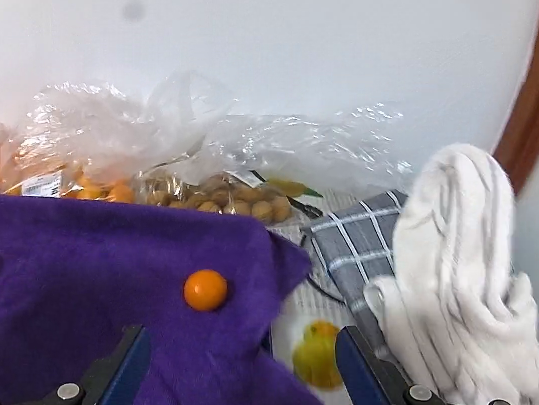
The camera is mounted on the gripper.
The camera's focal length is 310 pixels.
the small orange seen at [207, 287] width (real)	1.3 in.
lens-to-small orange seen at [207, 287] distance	9.0 in.
